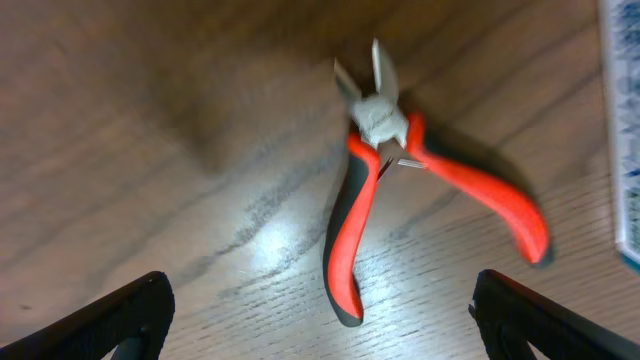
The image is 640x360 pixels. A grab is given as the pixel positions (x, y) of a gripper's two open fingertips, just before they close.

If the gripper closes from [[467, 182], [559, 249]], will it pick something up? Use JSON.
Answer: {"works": false, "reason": "finger_hits_object"}

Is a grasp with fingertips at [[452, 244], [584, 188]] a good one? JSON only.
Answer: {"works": true}

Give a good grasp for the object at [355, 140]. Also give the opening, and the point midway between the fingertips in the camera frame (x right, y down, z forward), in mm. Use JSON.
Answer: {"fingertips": [[430, 224], [562, 160]], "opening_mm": 51, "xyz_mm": [66, 6, 120]}

